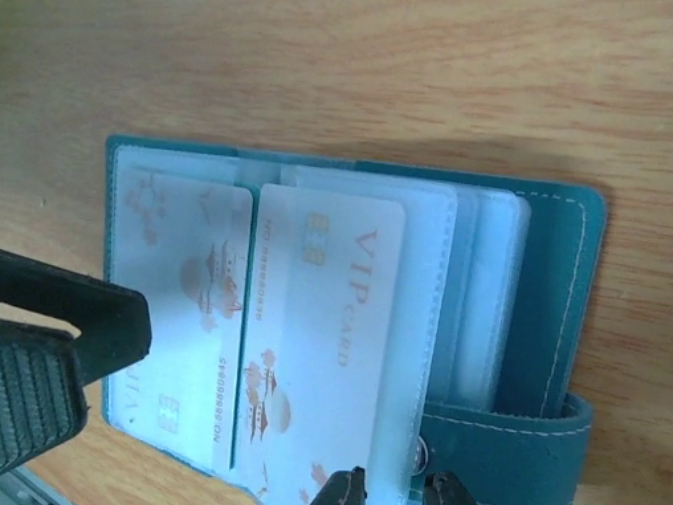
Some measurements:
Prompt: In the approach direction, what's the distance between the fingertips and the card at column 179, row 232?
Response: Something like 2.9 in.

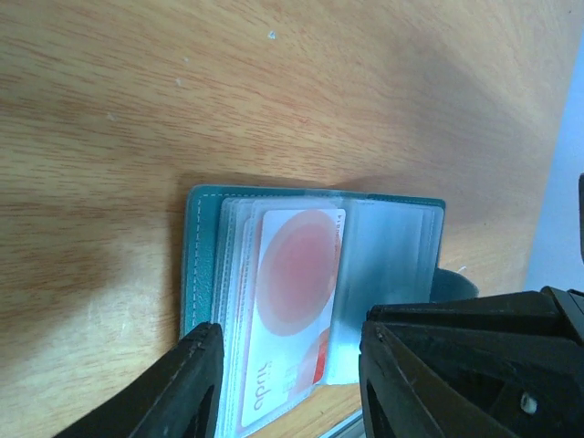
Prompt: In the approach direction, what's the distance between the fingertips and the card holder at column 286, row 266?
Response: Something like 1.7 in.

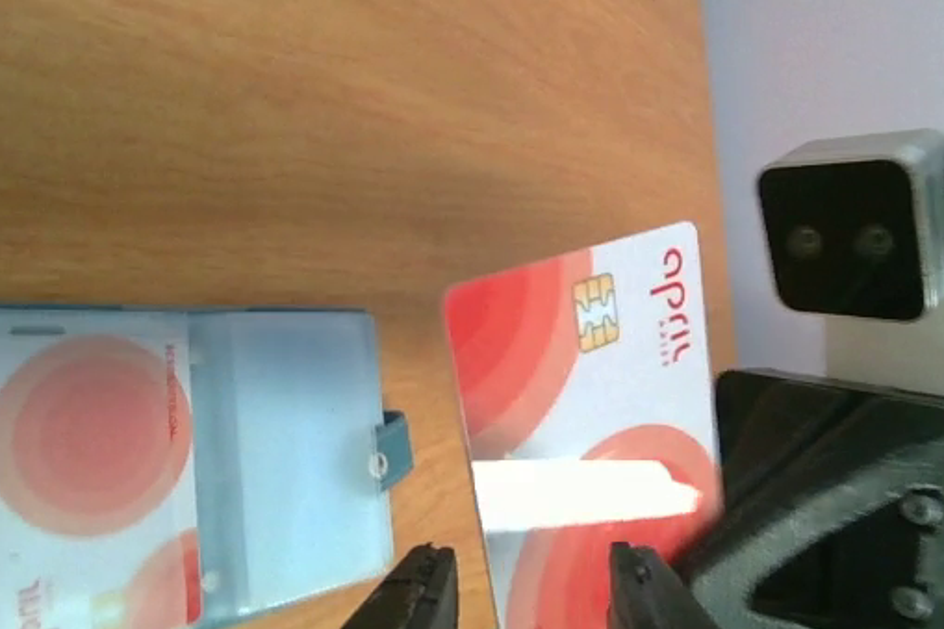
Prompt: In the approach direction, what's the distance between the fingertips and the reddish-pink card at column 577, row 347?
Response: Something like 1.2 in.

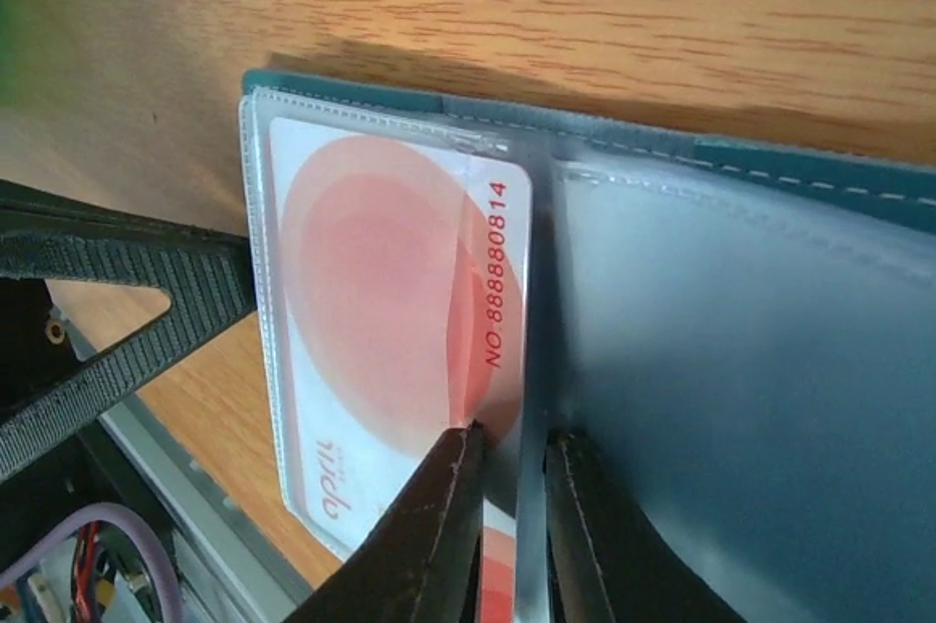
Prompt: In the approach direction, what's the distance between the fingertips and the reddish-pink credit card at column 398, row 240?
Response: Something like 0.6 in.

